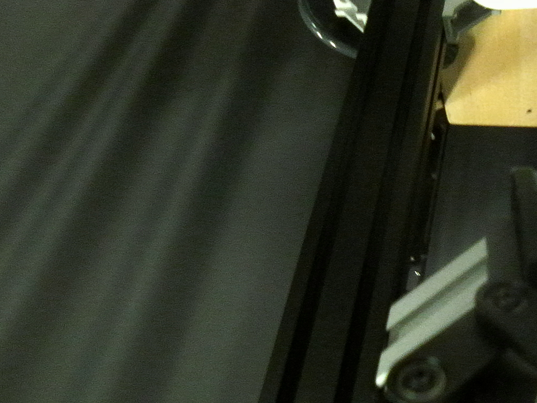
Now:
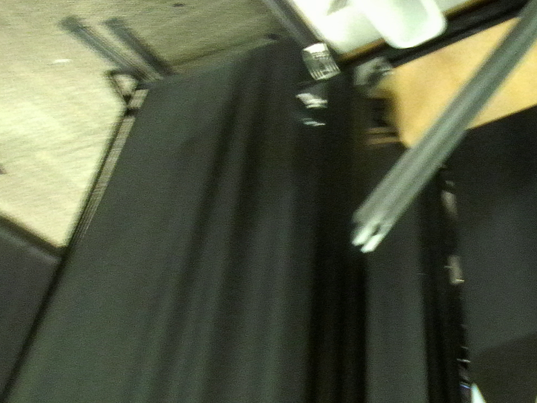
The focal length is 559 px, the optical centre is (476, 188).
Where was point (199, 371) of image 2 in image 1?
[24, 298]
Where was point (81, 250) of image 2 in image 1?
out of view
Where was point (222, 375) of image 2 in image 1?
[57, 317]
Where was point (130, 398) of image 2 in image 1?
out of view
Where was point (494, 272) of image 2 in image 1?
hidden
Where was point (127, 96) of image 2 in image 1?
out of view
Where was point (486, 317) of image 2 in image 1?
hidden
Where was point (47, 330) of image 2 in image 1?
out of view
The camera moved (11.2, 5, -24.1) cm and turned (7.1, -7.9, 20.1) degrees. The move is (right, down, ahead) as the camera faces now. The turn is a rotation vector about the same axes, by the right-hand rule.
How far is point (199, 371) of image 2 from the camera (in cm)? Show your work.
In image 1: (24, 298)
Lens distortion: small
Corrected for the turn = (24, 298) rotated by (-7.1, 7.9, -20.1) degrees = (192, 489)
Parallax in y = 489 - 371 = 118 px
Pixels from centre = 489 - 188 = 301 px
Depth = (focal length * move down - pixels from centre * move ahead) / parallax = (559 * 5 - 301 * (-24.1)) / 118 = (2795 - (-7254.1)) / 118 = 10049.1 / 118 = 85.2 cm
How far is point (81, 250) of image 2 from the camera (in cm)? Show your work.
In image 1: out of view, so can't triangulate
Depth ~ 117.0 cm
